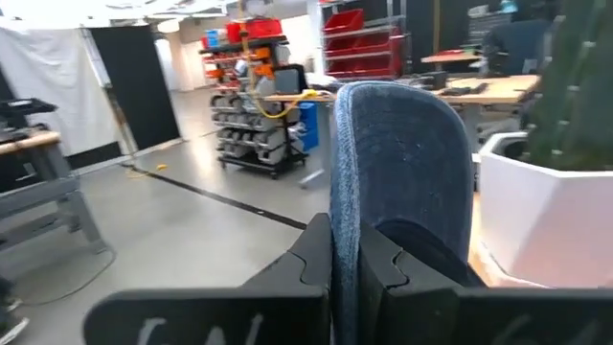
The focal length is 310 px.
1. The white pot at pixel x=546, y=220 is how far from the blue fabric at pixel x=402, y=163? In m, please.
Approximately 0.19 m.
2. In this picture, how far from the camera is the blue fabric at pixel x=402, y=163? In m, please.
It's about 0.16 m away.
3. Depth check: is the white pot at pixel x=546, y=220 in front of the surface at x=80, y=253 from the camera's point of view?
Yep
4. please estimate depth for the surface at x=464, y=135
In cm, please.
About 15 cm from the camera.
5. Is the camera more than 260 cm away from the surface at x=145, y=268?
Nope
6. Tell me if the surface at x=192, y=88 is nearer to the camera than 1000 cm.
Yep
